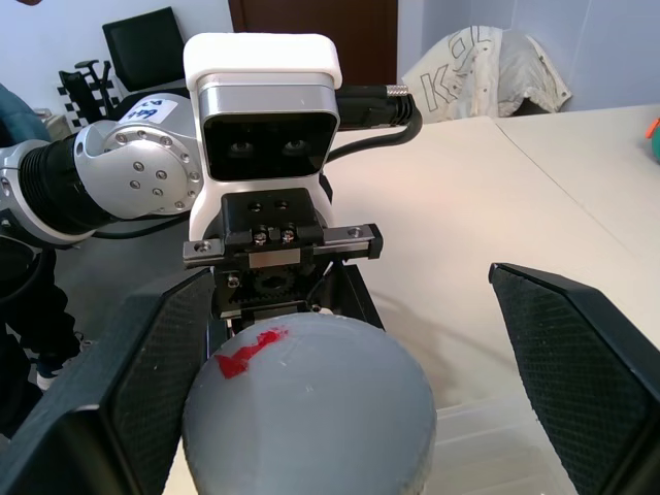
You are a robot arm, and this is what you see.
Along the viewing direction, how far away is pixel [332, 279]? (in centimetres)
About 16.2 centimetres from the camera.
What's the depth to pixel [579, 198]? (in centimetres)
Roughly 42.9 centimetres.
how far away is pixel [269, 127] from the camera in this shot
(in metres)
Pixel [269, 127] sits about 0.120 metres away.
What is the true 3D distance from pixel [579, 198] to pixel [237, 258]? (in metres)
That's roughly 0.419 metres.
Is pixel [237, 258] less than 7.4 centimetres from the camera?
no
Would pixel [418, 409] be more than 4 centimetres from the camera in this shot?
yes
